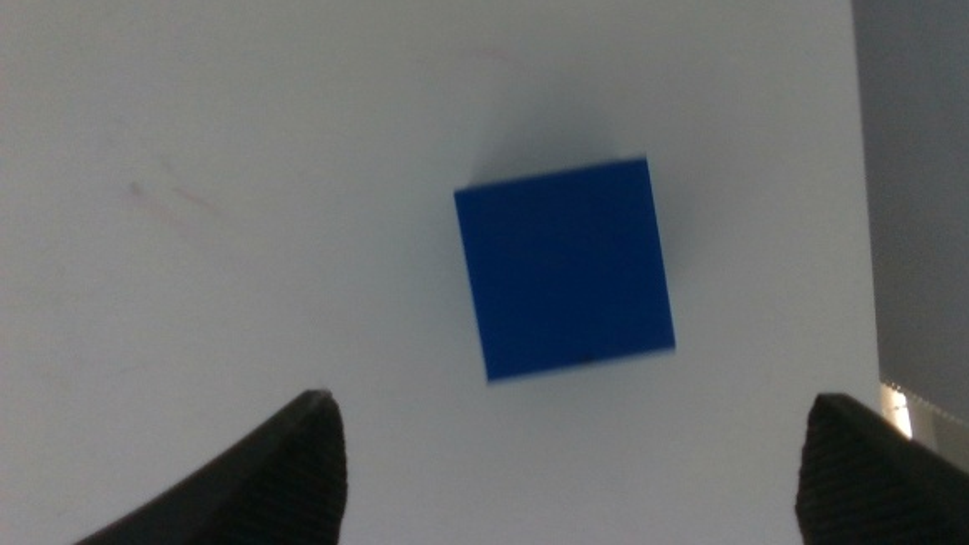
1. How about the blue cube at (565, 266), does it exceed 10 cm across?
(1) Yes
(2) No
2
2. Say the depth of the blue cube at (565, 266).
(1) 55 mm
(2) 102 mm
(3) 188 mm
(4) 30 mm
3
